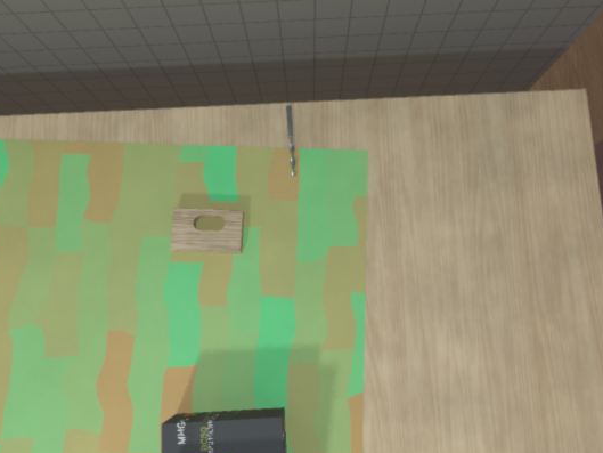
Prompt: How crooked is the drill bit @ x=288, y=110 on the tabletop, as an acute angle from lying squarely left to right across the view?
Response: 86°

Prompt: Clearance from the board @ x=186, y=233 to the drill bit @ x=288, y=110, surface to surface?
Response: 0.06 meters

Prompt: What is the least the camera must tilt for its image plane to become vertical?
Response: 80°

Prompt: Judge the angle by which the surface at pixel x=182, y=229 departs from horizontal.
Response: 0°

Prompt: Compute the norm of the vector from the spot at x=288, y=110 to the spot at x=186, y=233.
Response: 0.16 meters

